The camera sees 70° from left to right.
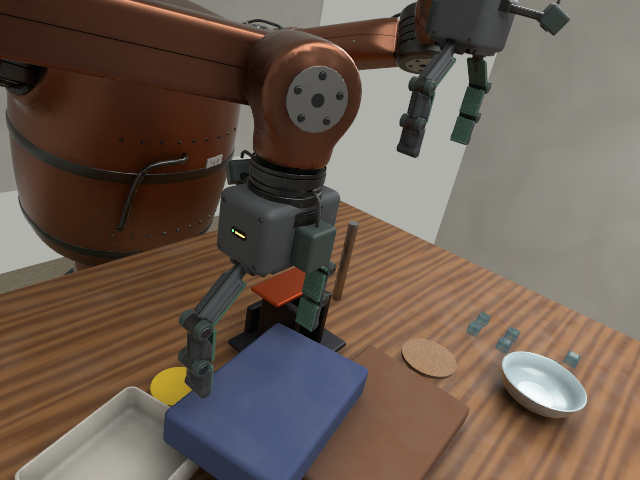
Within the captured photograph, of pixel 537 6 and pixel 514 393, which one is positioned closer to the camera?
pixel 514 393

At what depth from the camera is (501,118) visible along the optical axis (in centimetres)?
237.8

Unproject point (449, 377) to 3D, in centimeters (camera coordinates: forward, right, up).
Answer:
(64.3, 18.1, -19.2)

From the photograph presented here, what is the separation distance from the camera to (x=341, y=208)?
1117mm

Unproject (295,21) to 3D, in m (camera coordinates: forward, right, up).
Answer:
(3.686, -0.196, 1.749)

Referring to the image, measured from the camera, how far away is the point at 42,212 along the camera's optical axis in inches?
32.34

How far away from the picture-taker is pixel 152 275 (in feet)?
2.400

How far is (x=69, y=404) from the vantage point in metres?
0.495

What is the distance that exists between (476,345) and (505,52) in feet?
6.656

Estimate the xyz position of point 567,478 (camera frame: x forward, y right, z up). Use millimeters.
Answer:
(526, 283, -273)

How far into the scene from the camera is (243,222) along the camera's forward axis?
361 millimetres

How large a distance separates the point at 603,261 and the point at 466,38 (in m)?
2.169

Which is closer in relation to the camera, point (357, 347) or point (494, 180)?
point (357, 347)

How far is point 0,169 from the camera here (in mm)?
2493

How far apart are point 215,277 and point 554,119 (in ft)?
6.785

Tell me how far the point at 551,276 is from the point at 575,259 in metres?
0.152

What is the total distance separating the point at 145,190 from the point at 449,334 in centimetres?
56.5

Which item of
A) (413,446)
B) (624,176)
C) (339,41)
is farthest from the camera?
(624,176)

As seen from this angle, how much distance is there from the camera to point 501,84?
2337 mm

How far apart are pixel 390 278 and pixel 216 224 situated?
77.17 inches

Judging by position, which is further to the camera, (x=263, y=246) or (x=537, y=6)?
(x=537, y=6)

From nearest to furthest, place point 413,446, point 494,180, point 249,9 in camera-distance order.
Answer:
point 413,446 → point 494,180 → point 249,9

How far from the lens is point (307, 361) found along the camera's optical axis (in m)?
0.516
